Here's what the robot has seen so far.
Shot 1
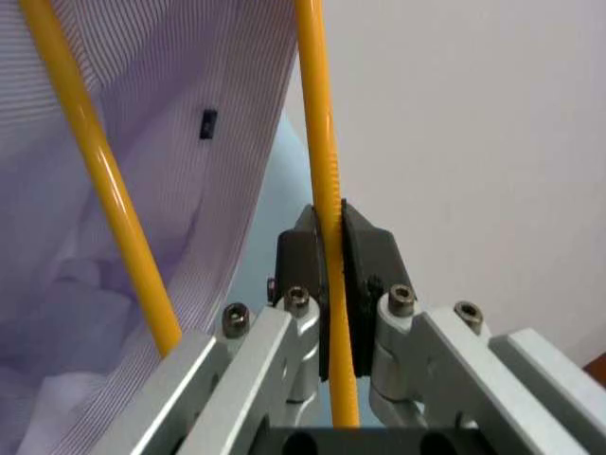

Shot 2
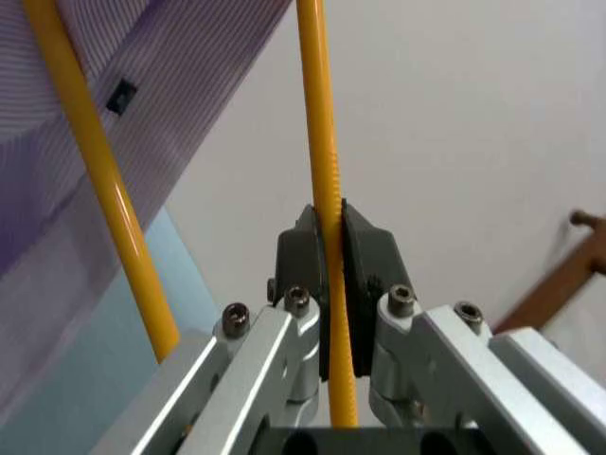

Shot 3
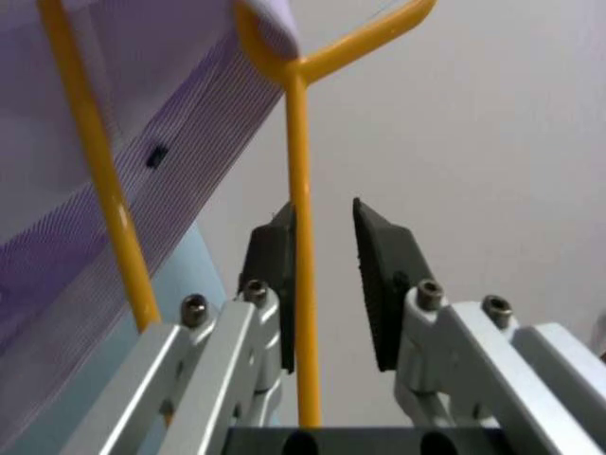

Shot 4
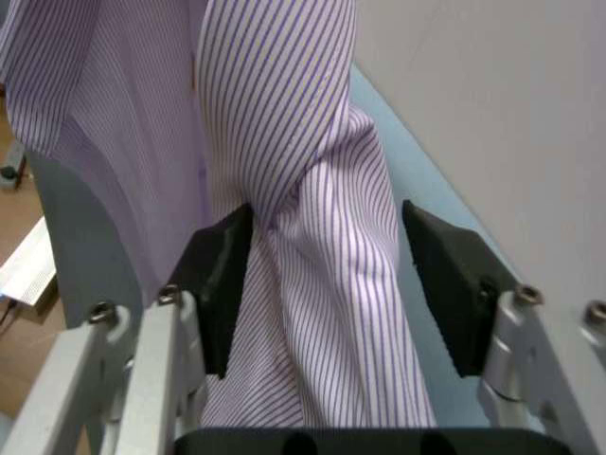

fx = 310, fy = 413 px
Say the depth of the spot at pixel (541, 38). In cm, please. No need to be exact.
52cm
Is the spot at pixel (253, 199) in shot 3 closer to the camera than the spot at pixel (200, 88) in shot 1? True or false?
False
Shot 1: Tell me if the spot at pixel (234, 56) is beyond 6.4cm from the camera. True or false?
True
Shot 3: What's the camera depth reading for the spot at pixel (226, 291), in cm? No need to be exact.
58cm
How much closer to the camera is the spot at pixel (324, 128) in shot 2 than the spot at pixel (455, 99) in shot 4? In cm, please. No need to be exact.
52cm
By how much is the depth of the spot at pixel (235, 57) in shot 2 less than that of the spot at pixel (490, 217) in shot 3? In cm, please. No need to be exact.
47cm
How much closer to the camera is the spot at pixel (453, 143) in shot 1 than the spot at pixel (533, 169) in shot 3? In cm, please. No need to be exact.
10cm
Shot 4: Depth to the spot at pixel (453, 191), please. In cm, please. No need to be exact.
68cm
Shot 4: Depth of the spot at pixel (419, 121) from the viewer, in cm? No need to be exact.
72cm
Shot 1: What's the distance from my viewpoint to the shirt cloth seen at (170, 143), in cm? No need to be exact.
17cm
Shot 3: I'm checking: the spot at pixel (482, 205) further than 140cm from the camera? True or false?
False
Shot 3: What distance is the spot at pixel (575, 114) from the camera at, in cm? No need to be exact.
62cm
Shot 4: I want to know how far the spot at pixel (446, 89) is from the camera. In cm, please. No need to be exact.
66cm
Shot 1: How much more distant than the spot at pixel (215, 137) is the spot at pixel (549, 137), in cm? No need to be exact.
32cm
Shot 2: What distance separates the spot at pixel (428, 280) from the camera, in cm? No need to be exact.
58cm
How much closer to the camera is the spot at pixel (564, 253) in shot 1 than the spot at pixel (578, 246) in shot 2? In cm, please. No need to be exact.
9cm
